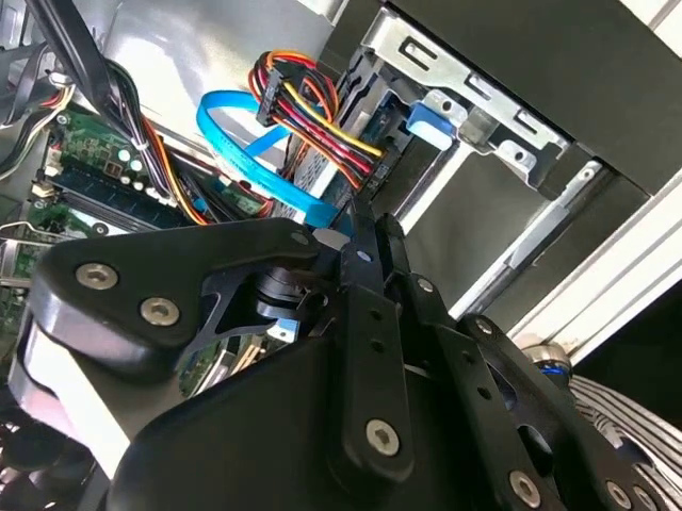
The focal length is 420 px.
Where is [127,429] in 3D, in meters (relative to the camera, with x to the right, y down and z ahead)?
(-0.032, 0.027, 0.064)

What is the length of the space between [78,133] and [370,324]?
11.22 inches

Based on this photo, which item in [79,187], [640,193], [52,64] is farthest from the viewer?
[79,187]

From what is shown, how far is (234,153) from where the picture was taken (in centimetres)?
15.2

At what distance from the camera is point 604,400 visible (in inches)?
23.65

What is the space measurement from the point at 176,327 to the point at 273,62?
0.12 meters

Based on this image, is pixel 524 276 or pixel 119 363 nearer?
pixel 119 363

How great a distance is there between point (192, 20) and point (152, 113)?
7.0cm

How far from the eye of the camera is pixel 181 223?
12.15 inches

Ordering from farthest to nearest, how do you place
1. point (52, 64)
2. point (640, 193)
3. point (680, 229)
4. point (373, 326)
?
1. point (680, 229)
2. point (52, 64)
3. point (640, 193)
4. point (373, 326)

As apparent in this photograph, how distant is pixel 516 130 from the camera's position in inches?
5.71

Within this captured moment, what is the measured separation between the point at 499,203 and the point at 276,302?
147mm

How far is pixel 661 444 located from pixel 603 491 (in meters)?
0.62

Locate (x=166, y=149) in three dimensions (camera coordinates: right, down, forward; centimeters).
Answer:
(-10.2, -6.1, 24.9)

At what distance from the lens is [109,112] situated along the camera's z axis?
0.714 ft

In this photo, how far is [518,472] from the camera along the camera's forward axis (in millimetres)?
70

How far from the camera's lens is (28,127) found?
0.28 metres

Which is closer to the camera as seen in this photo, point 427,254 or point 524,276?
point 524,276

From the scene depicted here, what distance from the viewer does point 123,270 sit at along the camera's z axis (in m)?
0.08

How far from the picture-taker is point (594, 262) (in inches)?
15.38

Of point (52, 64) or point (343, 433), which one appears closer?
point (343, 433)

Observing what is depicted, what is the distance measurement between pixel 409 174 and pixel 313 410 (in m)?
0.12

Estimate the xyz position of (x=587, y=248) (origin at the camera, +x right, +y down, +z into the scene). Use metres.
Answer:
(0.098, -0.002, 0.166)
